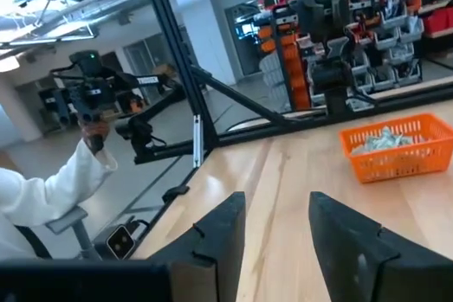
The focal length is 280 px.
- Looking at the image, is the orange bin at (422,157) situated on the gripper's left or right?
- right
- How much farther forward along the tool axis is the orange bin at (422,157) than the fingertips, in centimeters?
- 27.5 centimeters along the approach axis.
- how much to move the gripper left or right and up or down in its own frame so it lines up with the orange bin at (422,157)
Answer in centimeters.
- It's 23.4 centimeters to the right and 8.8 centimeters down.
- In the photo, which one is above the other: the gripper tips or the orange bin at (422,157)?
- In the photo, the orange bin at (422,157) is above the gripper tips.
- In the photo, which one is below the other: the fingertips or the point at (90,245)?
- The point at (90,245) appears below the fingertips in the photo.
